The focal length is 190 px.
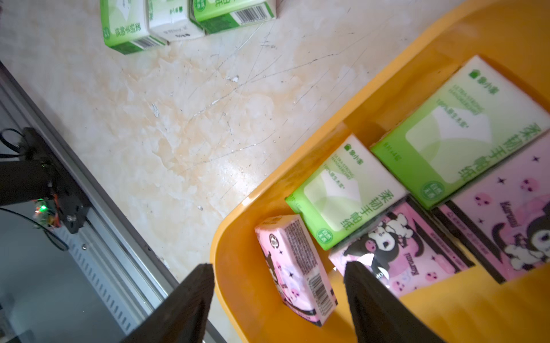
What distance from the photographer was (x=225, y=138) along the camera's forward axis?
20.8cm

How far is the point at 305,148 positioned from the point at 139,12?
8.95 inches

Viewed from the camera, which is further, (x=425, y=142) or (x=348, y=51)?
(x=348, y=51)

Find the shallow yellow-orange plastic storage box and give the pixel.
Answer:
[431,65]

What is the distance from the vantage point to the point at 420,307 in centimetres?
15.4

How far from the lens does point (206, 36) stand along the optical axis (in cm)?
20.5

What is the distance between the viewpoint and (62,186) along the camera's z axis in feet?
1.033

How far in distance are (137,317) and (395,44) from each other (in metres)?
0.448

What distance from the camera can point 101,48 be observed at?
26.7 cm

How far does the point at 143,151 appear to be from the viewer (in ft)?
0.841

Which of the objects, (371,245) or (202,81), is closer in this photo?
(371,245)

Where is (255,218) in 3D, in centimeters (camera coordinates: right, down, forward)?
(-1.6, 3.9, 16.5)

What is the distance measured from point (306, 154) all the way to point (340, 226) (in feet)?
0.202

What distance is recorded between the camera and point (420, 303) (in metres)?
0.154

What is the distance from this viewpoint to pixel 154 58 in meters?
0.234

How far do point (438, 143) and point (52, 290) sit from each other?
653mm

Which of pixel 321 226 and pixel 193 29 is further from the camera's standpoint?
pixel 193 29

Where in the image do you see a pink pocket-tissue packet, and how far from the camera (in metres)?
[294,267], 0.141 metres

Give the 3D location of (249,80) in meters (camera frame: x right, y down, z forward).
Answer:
(-0.025, -0.082, 0.191)
